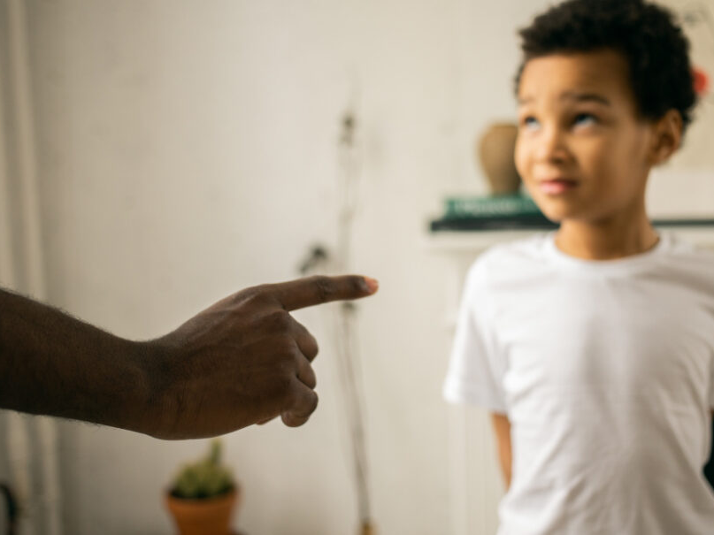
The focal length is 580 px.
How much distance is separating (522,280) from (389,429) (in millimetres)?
909

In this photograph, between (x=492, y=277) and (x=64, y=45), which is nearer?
(x=492, y=277)

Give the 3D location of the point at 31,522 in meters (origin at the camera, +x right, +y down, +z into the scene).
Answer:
(-0.91, 0.71, 1.68)

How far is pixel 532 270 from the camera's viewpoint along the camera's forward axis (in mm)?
850

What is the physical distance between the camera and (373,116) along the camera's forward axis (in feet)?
5.28

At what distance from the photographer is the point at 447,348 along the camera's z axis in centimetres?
158

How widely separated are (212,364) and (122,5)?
1591 mm

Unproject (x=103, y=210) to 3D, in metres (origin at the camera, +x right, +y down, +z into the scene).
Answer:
(-0.75, -0.17, 1.77)

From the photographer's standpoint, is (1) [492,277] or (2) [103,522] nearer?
(1) [492,277]

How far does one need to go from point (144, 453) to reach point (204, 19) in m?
1.28

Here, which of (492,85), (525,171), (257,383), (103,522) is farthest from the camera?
(103,522)

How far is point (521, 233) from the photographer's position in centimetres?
126

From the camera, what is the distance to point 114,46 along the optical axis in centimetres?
173

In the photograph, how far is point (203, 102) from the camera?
5.57 feet

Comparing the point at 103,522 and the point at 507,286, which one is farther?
the point at 103,522

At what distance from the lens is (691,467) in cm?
73

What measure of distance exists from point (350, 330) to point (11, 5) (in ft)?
4.29

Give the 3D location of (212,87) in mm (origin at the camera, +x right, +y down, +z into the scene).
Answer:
(-412, -516, 1691)

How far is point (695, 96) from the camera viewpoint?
2.74ft

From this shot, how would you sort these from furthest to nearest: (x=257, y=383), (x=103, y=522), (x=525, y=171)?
1. (x=103, y=522)
2. (x=525, y=171)
3. (x=257, y=383)

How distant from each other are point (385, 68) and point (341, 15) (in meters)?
0.19

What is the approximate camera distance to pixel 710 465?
1.27 m

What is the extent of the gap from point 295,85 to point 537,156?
3.51 feet
